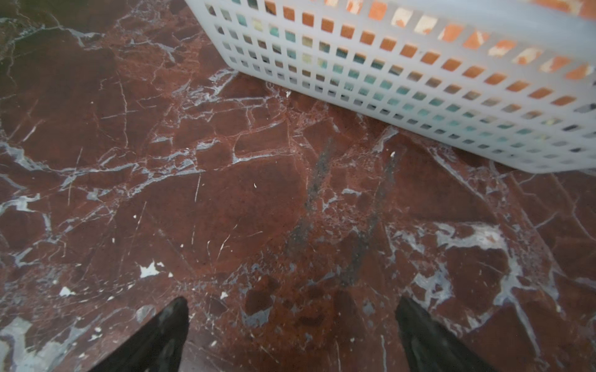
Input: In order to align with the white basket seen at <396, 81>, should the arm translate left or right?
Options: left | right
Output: right
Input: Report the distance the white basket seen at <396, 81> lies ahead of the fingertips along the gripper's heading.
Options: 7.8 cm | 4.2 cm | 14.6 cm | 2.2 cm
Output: 7.8 cm
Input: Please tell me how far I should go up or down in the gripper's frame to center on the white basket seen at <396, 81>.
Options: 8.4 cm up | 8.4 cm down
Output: 8.4 cm up
